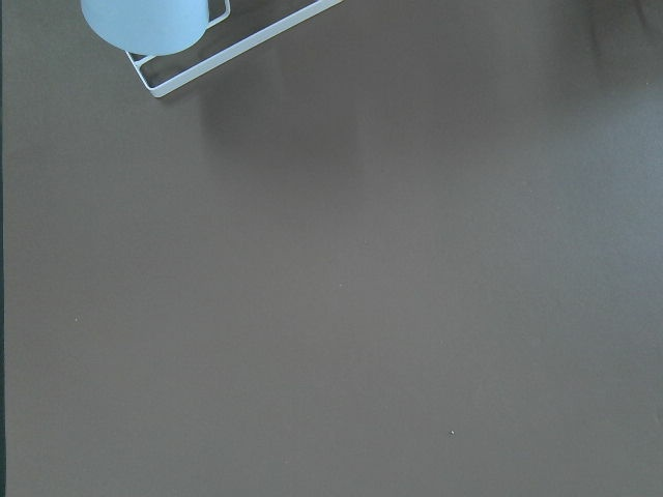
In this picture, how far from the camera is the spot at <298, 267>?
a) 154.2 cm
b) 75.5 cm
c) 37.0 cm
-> c) 37.0 cm
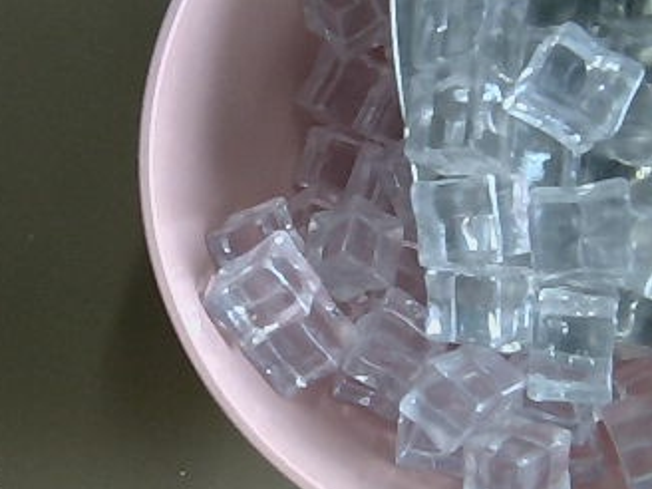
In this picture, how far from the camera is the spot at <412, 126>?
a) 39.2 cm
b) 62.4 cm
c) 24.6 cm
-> c) 24.6 cm
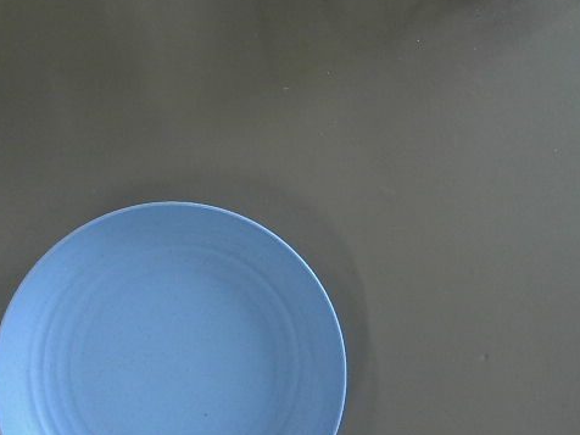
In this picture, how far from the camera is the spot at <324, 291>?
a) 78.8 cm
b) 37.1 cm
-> b) 37.1 cm
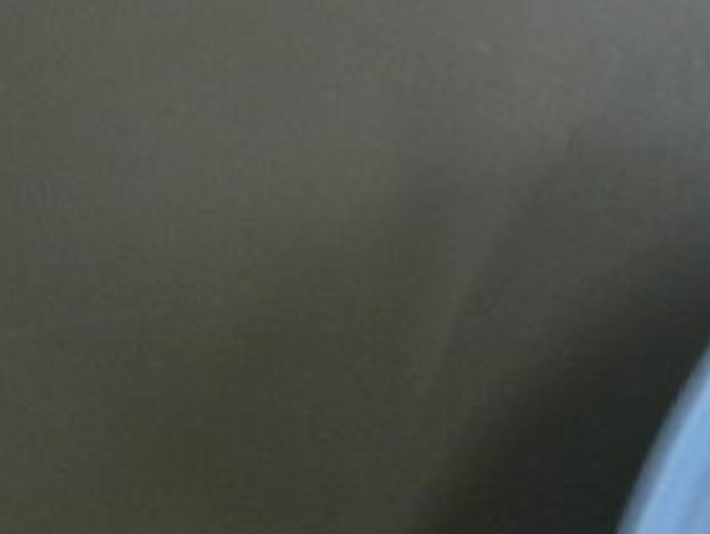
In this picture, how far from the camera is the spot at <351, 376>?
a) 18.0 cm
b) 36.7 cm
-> a) 18.0 cm
